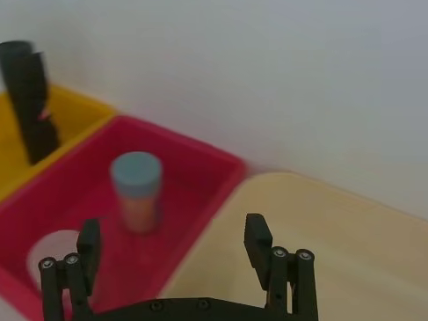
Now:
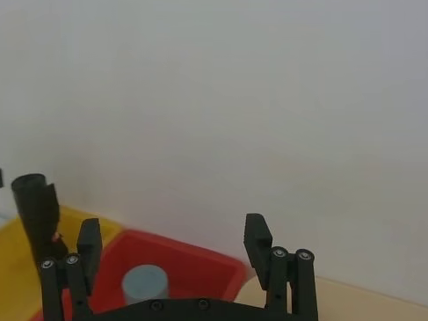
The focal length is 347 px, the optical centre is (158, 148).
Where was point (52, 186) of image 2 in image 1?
[39, 55]
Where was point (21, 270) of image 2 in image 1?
[6, 146]
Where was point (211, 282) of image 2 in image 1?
[205, 177]
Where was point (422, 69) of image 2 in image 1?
out of view
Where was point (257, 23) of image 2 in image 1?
out of view
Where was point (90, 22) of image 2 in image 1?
out of view
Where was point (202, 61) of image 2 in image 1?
out of view
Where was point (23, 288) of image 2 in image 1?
[7, 164]
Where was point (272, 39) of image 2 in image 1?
out of view
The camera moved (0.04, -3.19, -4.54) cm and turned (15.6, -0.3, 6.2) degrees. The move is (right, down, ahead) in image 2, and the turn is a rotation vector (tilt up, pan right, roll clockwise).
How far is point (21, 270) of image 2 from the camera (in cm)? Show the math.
In image 1: (6, 146)
Lens distortion: small
With the camera's turn undone = (6, 146) rotated by (-15.6, 0.3, -6.2) degrees = (8, 260)
Parallax in x = 8 - 21 = -13 px
Pixels from centre = 8 - 158 = -150 px
Depth = (focal length × move right - pixels from centre × move ahead) / parallax = (347 × 0.04 - (-150) × (-4.54)) / (-13) = (13.88 - 681) / (-13) = -667.12 / (-13) = 51.3 cm
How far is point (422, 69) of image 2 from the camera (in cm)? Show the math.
In image 1: out of view, so can't triangulate
Estimated depth ≈ 26.0 cm
